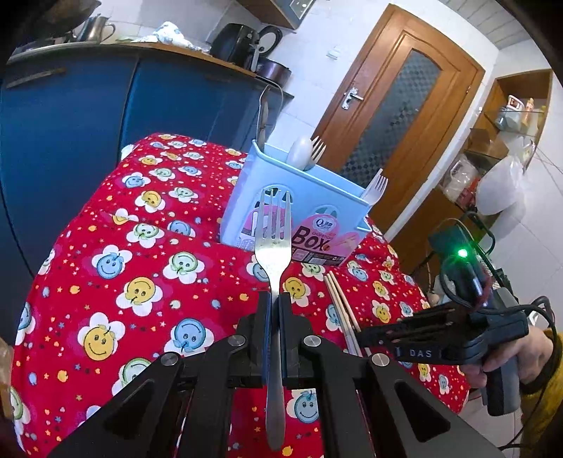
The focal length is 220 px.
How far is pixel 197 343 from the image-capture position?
149mm

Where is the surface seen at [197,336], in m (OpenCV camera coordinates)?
(-0.063, 0.075, 0.153)

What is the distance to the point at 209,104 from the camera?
2.325 ft

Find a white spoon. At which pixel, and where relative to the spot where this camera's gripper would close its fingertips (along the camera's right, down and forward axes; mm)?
(299, 152), offset (27, -141, 112)

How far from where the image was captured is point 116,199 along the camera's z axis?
21.4 centimetres

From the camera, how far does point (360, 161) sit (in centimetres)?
139.2

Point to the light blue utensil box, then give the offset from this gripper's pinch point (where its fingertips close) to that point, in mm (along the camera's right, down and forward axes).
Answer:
(317,190), offset (42, -86, 86)

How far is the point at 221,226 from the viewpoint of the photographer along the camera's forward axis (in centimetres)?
27.3

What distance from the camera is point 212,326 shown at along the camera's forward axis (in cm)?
16.6

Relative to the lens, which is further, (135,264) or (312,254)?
(312,254)

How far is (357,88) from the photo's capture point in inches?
44.28

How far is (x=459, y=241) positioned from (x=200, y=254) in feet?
0.763

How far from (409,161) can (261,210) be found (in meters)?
1.559

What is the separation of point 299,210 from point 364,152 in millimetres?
1397

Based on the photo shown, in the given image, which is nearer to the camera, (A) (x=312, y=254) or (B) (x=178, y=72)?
(A) (x=312, y=254)

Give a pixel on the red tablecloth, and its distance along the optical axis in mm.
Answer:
(141,247), 186 mm

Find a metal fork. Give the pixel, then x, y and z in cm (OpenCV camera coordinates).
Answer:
(273, 247), at (-0.2, 0.4, 14.3)

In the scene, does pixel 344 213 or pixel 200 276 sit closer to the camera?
pixel 200 276

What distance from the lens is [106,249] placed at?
0.162m

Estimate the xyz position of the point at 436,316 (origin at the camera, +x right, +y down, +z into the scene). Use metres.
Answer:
(0.165, 0.077, 0.169)

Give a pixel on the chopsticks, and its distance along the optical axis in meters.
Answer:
(340, 299), 0.251 meters

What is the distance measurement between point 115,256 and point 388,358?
0.717 feet
